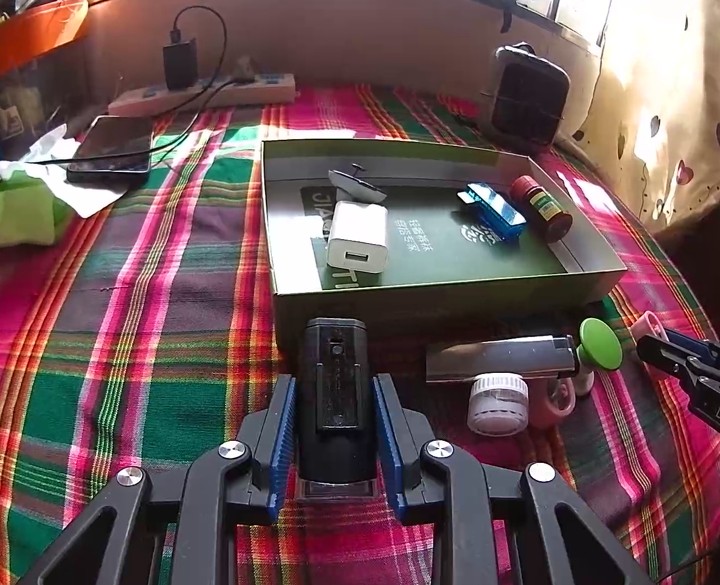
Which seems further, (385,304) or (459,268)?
(459,268)

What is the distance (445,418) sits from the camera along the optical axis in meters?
0.145

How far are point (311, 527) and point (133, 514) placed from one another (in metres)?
0.078

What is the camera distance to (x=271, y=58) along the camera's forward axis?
43.5cm

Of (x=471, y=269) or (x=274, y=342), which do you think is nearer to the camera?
(x=274, y=342)

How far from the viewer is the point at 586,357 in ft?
0.481

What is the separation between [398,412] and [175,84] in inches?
18.51

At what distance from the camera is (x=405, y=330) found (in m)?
0.168

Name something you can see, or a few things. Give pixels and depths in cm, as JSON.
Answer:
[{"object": "green box", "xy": [442, 289], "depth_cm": 15.0}]

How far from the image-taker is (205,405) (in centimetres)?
13.0

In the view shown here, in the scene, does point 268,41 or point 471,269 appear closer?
point 471,269

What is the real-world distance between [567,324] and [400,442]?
17.1 cm

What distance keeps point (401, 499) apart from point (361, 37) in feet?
1.900

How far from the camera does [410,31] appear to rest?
0.428 meters

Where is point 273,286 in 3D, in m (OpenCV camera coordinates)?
(-0.034, -0.002, 0.131)

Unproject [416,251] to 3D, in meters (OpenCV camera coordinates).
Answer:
(0.036, -0.026, 0.214)

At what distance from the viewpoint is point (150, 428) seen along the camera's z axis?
118 millimetres

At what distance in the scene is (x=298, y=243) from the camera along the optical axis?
202 millimetres
